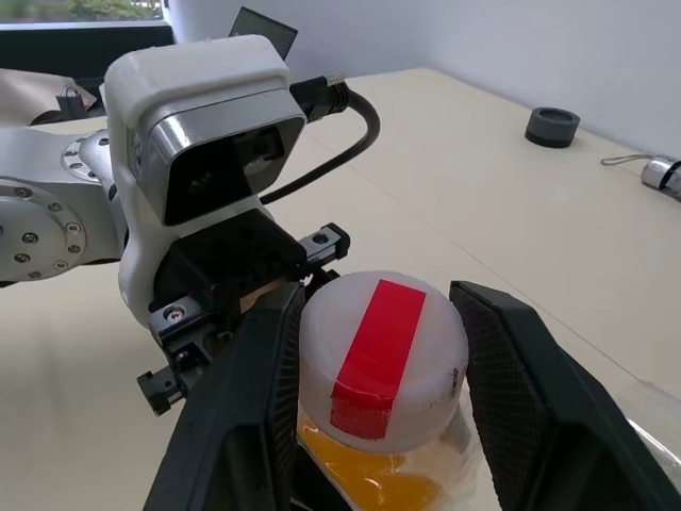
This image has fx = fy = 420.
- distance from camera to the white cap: 3 in.
